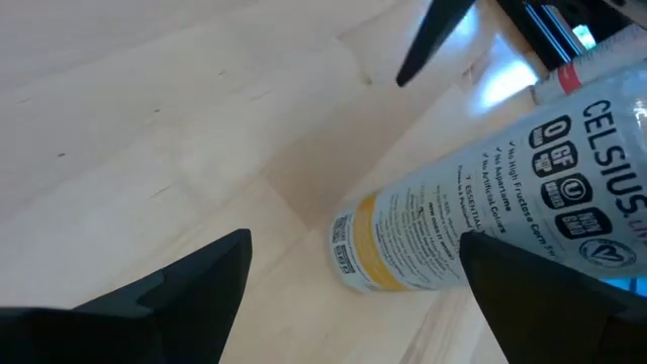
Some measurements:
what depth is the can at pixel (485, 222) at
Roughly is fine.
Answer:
11 centimetres
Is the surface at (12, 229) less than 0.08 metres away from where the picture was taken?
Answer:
Nope
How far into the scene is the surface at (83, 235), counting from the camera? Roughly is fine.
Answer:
14 centimetres
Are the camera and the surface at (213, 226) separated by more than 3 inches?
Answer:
Yep
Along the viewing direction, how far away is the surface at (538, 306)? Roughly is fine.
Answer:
7 centimetres
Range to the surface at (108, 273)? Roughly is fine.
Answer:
14 centimetres
